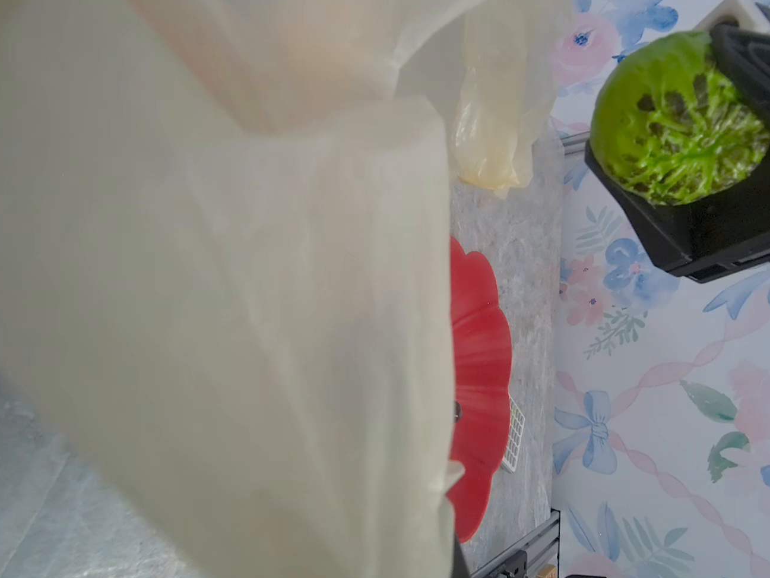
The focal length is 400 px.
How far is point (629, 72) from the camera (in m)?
0.17
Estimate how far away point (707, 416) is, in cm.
68.7
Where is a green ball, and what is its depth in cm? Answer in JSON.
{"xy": [666, 132], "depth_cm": 16.9}
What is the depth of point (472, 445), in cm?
41.9
